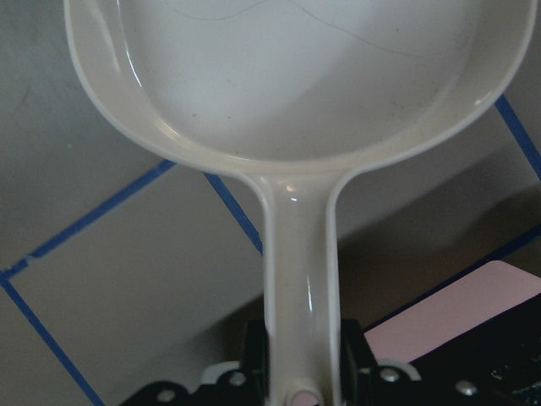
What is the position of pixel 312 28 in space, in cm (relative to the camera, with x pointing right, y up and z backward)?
(2.3, 10.1, -22.7)

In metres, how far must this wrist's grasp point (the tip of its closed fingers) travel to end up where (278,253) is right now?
0.038

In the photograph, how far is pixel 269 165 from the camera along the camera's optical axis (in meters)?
0.210

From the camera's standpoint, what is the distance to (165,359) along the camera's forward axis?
1.230 feet

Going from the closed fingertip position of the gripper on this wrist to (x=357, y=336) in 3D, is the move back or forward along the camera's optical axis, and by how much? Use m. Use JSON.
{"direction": "back", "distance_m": 0.019}

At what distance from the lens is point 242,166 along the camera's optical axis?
0.657ft

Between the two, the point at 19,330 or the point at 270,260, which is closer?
the point at 270,260

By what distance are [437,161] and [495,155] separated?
0.046 metres

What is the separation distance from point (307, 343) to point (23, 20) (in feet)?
1.151

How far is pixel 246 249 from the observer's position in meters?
0.349

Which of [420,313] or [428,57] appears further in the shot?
[420,313]

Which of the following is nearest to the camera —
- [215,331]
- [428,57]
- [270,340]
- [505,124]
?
[270,340]

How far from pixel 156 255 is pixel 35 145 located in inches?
5.63

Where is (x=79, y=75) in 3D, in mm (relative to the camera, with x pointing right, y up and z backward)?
(-93, 62, -190)

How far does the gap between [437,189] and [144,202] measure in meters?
0.252

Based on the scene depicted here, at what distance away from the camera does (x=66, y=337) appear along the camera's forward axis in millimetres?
379

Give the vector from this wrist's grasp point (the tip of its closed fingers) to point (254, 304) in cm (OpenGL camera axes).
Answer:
(-2.8, -3.5, -19.7)

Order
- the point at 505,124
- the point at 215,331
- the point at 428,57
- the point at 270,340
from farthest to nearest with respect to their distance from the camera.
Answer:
1. the point at 215,331
2. the point at 505,124
3. the point at 428,57
4. the point at 270,340

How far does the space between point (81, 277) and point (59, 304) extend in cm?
3.8

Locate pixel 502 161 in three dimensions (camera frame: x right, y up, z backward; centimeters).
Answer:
(18.8, 3.4, -32.0)

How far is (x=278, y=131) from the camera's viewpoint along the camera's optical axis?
228mm

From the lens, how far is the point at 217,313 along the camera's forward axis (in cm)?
36.2

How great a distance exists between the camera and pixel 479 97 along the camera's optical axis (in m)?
0.195

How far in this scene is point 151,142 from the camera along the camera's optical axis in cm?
19.3

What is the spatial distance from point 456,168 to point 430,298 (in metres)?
0.112

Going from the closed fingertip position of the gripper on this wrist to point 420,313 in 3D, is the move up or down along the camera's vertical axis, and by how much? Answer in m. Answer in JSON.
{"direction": "down", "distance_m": 0.035}
